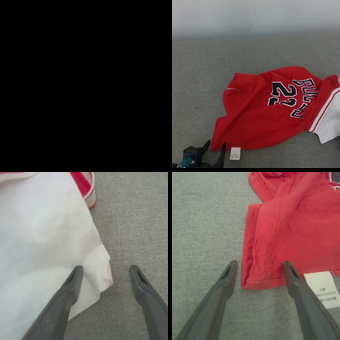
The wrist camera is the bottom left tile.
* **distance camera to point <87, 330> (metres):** 0.087
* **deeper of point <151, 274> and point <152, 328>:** point <151, 274>
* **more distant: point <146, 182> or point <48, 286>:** point <146, 182>
